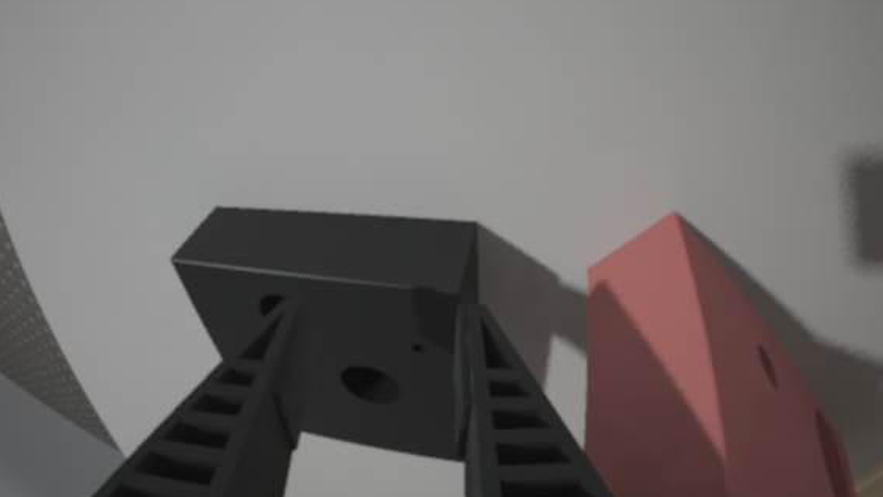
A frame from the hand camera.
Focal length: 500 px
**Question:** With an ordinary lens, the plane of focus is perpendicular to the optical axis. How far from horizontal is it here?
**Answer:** ~41°

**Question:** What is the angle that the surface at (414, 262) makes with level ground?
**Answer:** ~90°

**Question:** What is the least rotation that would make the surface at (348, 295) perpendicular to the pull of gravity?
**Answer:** ~0°

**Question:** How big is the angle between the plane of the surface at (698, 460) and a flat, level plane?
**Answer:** ~90°

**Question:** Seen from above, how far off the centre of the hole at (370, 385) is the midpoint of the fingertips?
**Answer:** ~5.6 centimeters

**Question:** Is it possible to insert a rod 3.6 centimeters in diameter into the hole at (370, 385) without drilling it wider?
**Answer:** no

